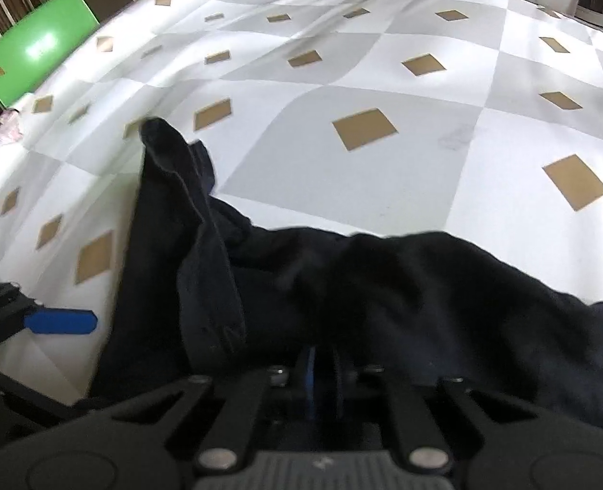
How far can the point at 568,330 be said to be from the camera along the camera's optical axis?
0.117 meters

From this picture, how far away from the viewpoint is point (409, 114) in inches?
10.78

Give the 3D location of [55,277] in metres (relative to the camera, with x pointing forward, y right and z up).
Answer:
(0.284, -0.238, -0.026)

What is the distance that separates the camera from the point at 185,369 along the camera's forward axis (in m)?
0.163

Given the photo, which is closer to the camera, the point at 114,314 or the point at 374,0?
the point at 114,314

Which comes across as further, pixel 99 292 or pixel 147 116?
pixel 147 116

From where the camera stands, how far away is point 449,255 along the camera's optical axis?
15.0cm

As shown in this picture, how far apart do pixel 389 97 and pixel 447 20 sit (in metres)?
0.284

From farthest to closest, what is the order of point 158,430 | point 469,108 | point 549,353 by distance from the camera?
point 469,108 → point 549,353 → point 158,430

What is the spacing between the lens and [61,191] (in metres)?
0.403

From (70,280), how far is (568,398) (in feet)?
1.181

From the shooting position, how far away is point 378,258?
168mm

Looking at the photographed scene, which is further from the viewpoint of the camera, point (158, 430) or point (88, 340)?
point (88, 340)

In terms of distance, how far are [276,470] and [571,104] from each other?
0.443 meters

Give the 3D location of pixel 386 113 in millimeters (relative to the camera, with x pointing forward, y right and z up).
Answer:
(280, 70, 111)

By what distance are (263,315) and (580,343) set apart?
158mm

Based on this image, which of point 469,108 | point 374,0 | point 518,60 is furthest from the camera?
point 374,0

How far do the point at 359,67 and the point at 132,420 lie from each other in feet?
1.455

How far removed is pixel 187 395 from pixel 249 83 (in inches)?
15.37

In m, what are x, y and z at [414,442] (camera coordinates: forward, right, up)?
(0.057, 0.021, -0.037)

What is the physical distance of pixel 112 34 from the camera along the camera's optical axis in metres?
0.610

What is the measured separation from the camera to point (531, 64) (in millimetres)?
355

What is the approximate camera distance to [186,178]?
0.213 m
